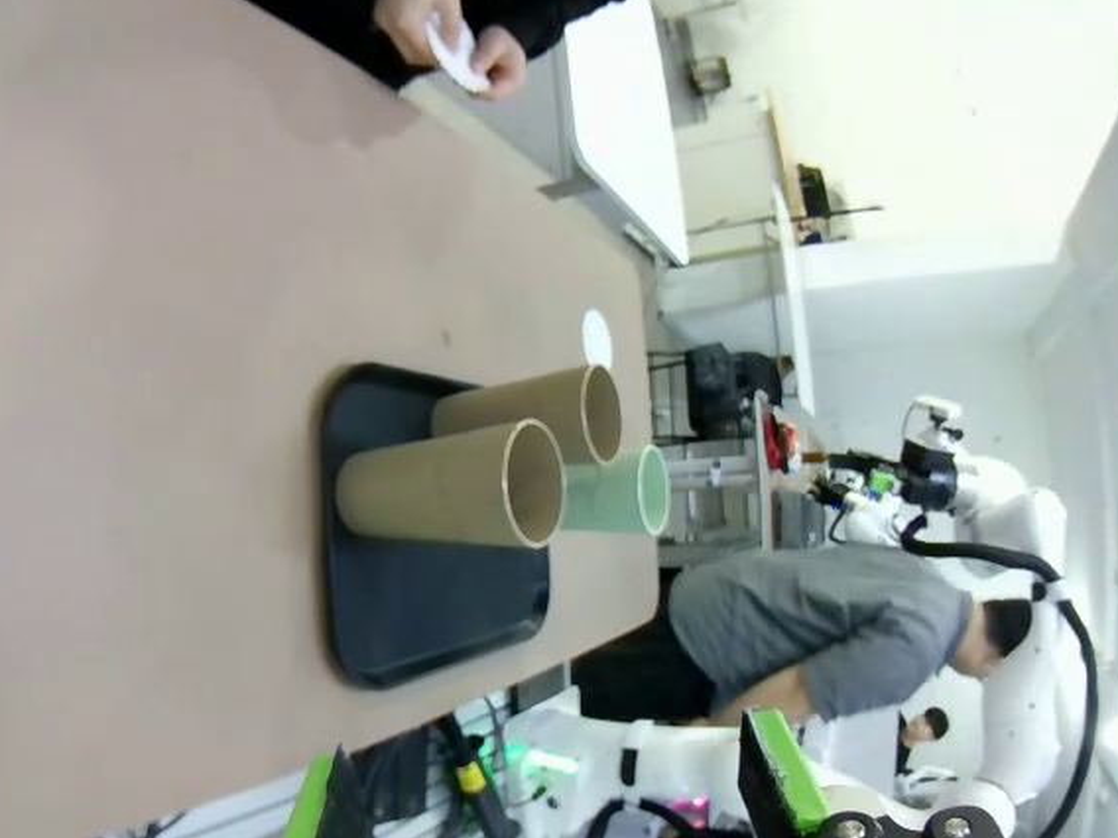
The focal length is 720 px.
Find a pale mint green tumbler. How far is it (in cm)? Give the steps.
Location: (622, 492)
Opposite edges: (615, 532), (618, 455)
Size in the image = √((618 - 615)² + (532 - 455)²) = 77 px
True size ≈ 7.6 cm
Distance = focal length × true size / size in the image = 720 × 7.6 / 77 = 71.1 cm
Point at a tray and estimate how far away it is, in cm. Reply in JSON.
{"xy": [418, 608], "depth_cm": 61.2}
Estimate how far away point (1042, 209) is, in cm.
323.1
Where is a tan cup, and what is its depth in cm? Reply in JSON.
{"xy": [483, 486], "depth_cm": 45.4}
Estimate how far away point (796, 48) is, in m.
3.969
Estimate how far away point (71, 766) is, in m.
0.327
